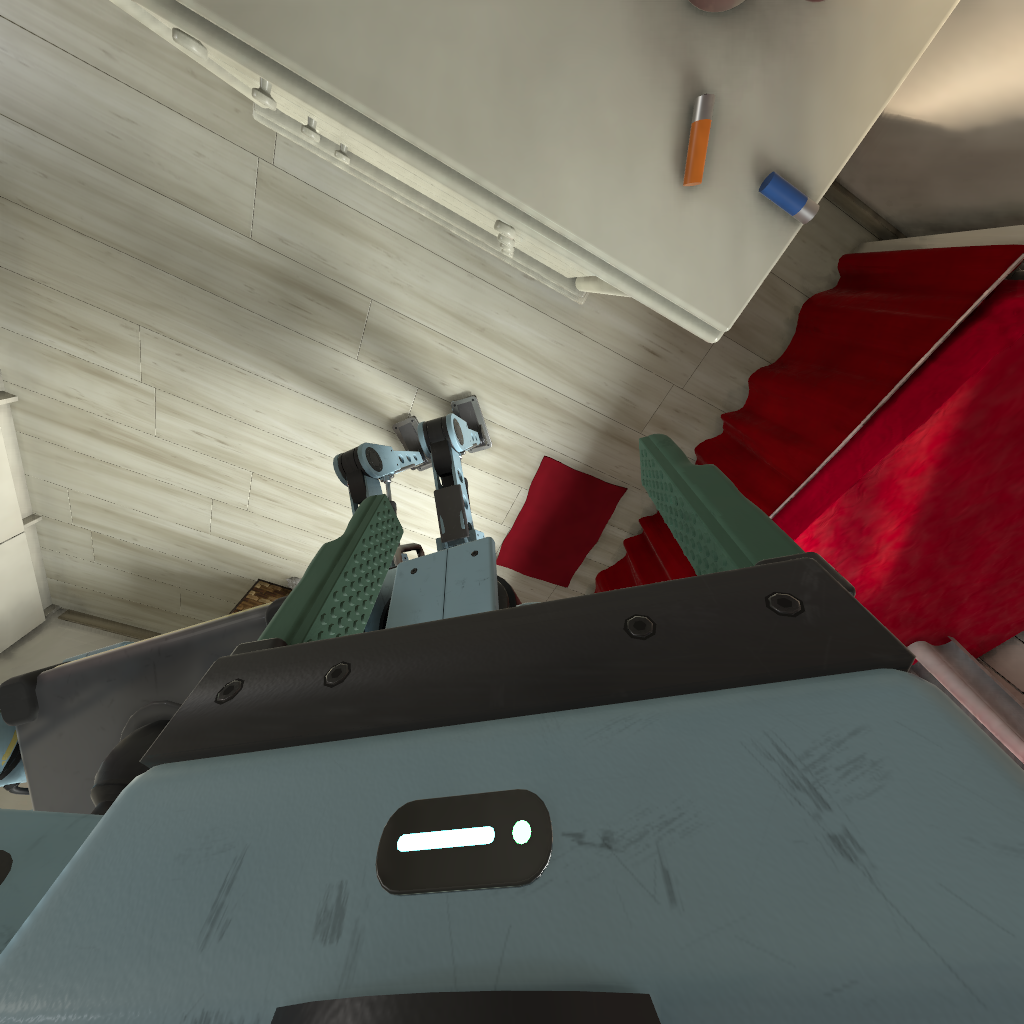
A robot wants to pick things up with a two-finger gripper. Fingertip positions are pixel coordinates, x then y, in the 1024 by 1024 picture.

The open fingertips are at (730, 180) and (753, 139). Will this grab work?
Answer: No

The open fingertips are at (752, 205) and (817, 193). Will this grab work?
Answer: No

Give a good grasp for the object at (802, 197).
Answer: [[767, 224], [804, 175]]

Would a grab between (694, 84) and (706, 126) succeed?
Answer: No

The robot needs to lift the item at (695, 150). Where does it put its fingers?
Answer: [[672, 148], [717, 143]]

